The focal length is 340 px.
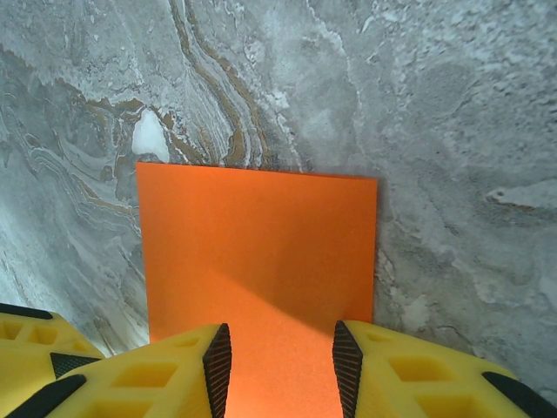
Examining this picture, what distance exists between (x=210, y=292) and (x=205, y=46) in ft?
0.264

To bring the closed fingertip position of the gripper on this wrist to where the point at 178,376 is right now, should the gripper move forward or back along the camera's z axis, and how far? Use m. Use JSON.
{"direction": "back", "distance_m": 0.030}

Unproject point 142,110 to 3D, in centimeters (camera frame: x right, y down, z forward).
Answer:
(-5.0, -3.6, 12.4)

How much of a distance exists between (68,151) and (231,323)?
0.114 m

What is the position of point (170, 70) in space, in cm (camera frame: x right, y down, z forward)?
(-3.7, -4.7, 11.3)

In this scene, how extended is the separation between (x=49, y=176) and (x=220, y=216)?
11.8 cm

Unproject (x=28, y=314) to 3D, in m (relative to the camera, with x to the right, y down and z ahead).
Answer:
(-0.111, 0.047, 0.149)

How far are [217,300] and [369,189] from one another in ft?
0.221

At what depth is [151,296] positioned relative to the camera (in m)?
0.140

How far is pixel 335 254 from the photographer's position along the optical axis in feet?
0.296

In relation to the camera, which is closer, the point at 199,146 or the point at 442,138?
the point at 442,138

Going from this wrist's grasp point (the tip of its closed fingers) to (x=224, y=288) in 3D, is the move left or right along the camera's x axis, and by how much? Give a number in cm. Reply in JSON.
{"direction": "left", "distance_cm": 2.0}

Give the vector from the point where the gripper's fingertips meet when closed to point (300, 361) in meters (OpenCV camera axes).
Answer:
(0.005, 0.011, 0.009)

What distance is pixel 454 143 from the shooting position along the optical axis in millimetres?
72

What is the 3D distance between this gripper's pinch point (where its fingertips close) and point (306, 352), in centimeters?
1.3

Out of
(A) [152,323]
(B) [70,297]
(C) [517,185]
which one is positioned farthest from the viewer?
(B) [70,297]

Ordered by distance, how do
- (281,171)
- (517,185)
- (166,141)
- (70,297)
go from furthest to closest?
(70,297) → (166,141) → (281,171) → (517,185)

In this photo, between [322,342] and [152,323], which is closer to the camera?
[322,342]

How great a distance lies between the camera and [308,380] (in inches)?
4.03

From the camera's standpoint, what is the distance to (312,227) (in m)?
0.092

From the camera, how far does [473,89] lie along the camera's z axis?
68 mm

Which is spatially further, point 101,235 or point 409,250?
point 101,235

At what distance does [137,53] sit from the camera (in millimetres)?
121

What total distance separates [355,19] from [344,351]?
79 millimetres

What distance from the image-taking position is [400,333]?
7.9cm

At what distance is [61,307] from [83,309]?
2.5 centimetres

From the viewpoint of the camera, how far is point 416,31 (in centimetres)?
7.2
